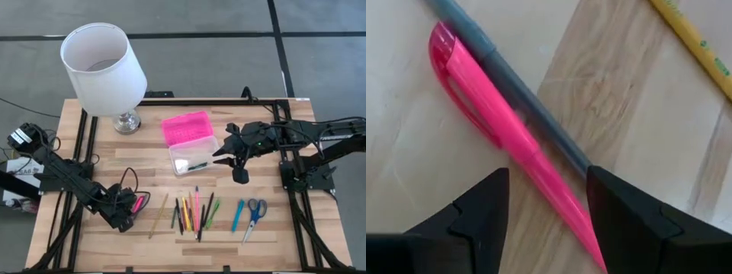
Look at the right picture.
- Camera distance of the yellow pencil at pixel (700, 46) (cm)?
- 14.6 cm
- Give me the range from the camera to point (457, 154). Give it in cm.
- 11.5 cm
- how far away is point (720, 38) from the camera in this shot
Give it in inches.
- 6.1 in
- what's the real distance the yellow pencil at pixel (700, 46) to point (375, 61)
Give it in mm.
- 148 mm
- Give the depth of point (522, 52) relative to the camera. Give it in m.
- 0.124 m
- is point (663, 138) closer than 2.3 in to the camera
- no
